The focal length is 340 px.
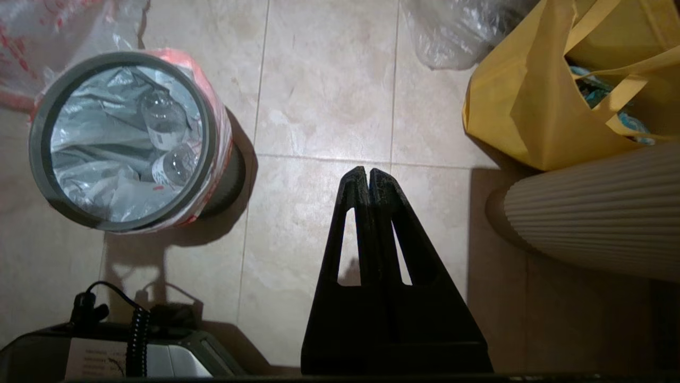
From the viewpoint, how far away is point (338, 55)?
77.5 centimetres

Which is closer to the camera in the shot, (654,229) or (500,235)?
(654,229)

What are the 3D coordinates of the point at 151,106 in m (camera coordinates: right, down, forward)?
(-0.302, -0.136, 0.539)

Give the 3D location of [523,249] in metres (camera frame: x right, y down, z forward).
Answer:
(0.396, 0.127, 0.733)

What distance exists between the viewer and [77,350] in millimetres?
469

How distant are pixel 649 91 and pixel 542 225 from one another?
0.864 ft

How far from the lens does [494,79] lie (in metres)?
0.646

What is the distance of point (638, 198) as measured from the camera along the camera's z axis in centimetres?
36.4

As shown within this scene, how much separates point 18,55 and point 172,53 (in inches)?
14.58

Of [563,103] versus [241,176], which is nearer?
[563,103]

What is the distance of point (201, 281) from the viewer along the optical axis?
73.0 centimetres

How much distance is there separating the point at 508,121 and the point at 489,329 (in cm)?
43.0

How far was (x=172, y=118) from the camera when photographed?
546mm

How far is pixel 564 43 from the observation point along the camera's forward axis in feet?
1.468

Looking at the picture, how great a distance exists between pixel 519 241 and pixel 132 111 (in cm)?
73.9

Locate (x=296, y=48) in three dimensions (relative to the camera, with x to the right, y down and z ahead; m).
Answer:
(-0.102, -0.326, 0.776)

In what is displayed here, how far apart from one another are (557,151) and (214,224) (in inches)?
26.58

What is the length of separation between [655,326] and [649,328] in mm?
11

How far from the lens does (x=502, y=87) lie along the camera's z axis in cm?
62.7

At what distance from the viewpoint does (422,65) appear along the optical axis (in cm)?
77.3

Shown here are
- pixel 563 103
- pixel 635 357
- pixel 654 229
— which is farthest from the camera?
pixel 635 357

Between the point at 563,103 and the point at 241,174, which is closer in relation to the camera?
the point at 563,103

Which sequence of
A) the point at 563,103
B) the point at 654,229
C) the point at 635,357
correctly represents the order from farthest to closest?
the point at 635,357, the point at 563,103, the point at 654,229
